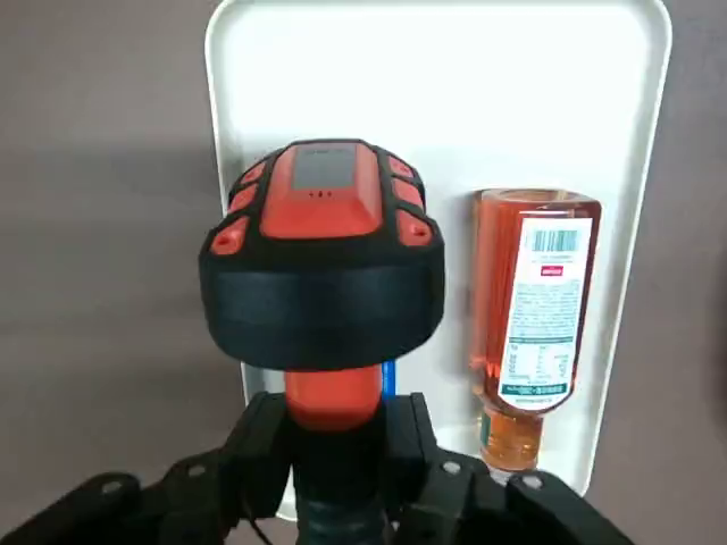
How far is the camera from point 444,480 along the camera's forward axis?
0.321ft

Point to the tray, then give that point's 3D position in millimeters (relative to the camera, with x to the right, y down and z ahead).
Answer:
(454, 92), at (53, -111, 264)

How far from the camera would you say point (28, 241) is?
0.956 ft

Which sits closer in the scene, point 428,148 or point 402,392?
point 428,148

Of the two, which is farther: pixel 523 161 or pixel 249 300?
pixel 523 161

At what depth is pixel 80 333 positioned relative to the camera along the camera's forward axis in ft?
1.026

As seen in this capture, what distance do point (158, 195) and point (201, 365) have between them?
124 mm

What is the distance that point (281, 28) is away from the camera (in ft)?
0.826

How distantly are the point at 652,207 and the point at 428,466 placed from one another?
0.269 m

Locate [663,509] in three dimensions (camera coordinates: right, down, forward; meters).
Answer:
(0.251, 0.197, 0.369)

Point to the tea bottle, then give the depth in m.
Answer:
(545, 308), 0.243 m

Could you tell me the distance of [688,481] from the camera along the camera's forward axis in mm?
360

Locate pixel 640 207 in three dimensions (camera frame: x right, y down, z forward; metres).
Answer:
(0.177, -0.045, 0.283)

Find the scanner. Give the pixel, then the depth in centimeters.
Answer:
(324, 285), 8.7 centimeters

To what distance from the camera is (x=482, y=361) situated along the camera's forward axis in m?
0.274

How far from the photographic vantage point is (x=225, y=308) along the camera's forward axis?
0.301 feet

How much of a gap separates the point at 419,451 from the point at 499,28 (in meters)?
0.244

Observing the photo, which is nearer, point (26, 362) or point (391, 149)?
point (391, 149)

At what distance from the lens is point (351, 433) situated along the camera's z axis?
0.119 m

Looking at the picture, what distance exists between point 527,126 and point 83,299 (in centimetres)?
31.8
